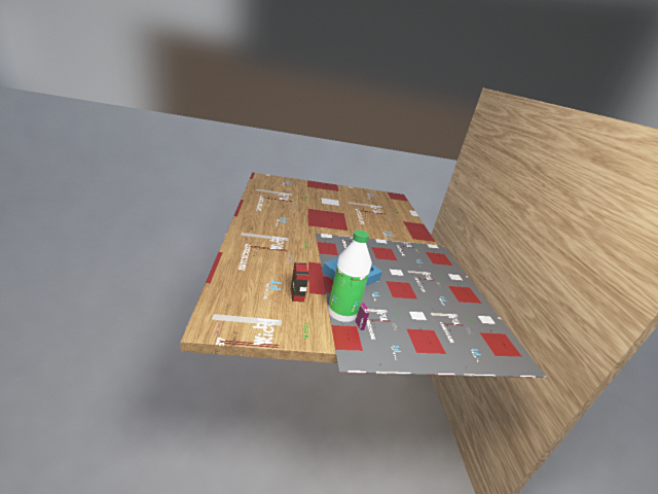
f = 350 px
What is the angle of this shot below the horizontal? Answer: 29 degrees
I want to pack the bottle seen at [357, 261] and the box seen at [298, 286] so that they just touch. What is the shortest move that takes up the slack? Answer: 0.054 metres
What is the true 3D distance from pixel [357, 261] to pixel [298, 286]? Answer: 0.153 metres
